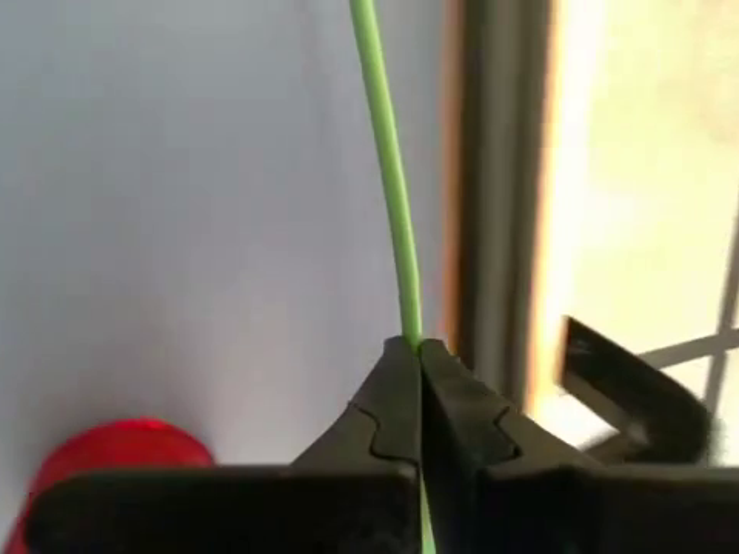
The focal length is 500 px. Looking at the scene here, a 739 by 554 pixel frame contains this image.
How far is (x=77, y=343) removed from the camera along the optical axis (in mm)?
125

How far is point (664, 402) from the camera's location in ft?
0.59

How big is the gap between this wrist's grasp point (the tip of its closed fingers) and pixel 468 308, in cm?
4.7

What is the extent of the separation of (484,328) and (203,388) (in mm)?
83

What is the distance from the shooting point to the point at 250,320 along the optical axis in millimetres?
139

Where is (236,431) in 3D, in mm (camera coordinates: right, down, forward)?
(-40, 46, 147)

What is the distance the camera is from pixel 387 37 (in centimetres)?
12.6

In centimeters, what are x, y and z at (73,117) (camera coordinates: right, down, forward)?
(-6.6, -3.6, 11.0)

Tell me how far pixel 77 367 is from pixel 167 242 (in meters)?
0.04

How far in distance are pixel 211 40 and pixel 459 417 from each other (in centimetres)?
10.0

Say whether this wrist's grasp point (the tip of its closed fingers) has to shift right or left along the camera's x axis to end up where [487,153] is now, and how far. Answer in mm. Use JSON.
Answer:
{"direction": "right", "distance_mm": 21}

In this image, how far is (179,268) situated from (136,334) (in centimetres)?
2.1

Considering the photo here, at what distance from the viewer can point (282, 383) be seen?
0.15 meters

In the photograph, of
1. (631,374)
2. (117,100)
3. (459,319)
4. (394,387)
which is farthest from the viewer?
(631,374)

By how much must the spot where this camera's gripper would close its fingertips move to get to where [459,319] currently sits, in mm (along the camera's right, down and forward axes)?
(18, -6, 47)

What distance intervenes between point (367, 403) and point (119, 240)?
0.08 metres

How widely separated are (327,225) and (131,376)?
66mm

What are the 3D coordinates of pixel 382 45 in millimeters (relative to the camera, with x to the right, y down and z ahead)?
(3, -59, 127)

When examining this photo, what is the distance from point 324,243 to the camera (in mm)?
139

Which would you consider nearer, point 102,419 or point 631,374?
point 102,419

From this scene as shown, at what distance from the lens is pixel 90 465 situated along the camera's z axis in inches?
4.93

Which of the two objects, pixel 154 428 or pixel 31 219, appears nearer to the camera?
pixel 31 219

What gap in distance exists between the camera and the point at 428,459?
0.281 feet

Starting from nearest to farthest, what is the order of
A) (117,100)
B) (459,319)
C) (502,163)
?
(117,100) < (502,163) < (459,319)

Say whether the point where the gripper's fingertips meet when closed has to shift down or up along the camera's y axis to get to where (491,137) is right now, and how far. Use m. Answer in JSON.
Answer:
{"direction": "up", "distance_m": 0.055}

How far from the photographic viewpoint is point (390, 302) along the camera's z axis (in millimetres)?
151

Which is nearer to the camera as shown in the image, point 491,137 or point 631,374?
point 491,137
